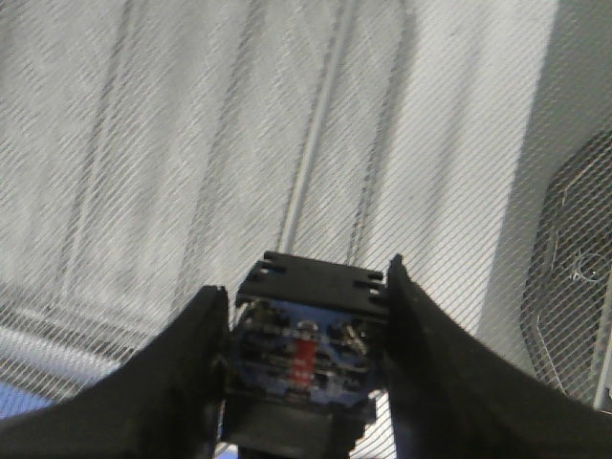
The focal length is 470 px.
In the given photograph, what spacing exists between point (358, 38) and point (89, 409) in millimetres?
320

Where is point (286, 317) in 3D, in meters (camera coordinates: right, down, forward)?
(-0.005, 0.025, 0.108)

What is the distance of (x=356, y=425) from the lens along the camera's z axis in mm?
108

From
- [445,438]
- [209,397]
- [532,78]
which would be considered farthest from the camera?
[532,78]

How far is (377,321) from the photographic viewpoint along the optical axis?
107 millimetres

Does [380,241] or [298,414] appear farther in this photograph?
[380,241]

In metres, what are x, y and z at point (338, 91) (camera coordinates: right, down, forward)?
(0.023, -0.085, 0.341)

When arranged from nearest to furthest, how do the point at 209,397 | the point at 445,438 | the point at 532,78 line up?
the point at 445,438, the point at 209,397, the point at 532,78

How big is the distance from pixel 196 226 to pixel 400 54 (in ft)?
0.631

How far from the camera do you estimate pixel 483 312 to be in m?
0.318

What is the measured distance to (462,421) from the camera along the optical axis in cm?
7.1

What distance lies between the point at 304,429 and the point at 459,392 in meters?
0.046

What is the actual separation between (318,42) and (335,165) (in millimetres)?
92

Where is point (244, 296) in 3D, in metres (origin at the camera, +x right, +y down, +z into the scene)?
(-0.015, 0.021, 0.111)

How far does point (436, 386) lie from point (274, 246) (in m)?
0.262

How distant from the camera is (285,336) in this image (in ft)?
0.352

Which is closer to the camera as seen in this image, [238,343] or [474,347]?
[474,347]

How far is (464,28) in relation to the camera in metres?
0.325

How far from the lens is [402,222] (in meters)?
0.329

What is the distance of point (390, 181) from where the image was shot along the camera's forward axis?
0.332 meters

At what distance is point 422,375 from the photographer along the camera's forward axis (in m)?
0.089

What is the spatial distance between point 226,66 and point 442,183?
17.9 centimetres

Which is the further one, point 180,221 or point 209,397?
point 180,221
